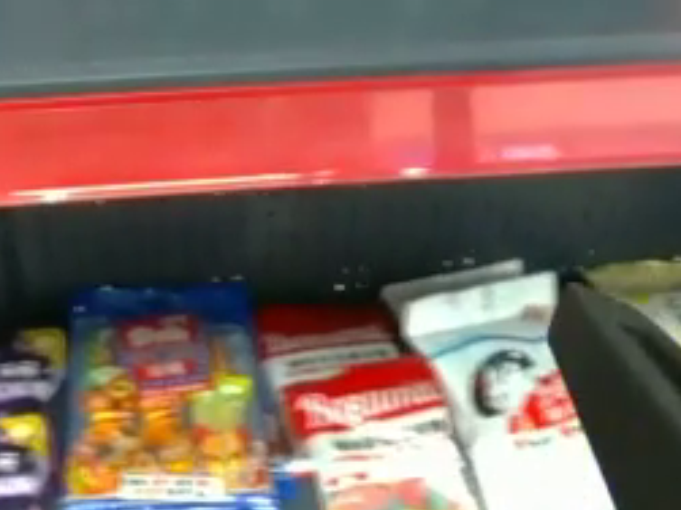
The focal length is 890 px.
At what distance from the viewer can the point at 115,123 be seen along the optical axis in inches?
13.31

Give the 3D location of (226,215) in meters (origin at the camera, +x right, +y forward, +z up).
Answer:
(-0.100, 0.775, 0.034)

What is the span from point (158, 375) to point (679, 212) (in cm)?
51.1

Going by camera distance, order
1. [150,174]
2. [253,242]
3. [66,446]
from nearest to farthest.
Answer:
[150,174] < [66,446] < [253,242]

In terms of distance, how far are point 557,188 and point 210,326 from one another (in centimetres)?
33.3

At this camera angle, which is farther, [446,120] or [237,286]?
[237,286]

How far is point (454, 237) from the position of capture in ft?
2.816

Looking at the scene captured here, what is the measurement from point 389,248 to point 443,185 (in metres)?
0.075

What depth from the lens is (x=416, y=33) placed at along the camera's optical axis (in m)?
0.389

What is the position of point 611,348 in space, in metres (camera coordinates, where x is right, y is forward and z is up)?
(0.033, 0.120, -0.012)

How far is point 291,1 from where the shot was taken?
0.404m

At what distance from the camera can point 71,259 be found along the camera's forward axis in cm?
75.6

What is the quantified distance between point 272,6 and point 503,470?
444mm

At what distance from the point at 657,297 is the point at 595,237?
0.258ft

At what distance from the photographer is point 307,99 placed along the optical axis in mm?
357

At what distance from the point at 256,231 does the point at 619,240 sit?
1.154 ft

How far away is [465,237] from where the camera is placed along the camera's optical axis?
33.94 inches

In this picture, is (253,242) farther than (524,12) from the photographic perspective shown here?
Yes

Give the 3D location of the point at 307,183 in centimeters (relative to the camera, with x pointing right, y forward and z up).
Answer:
(-1.4, 36.5, 2.8)

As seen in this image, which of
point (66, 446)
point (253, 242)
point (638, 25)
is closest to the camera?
point (638, 25)

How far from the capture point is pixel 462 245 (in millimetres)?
869

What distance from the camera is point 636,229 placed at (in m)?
0.914
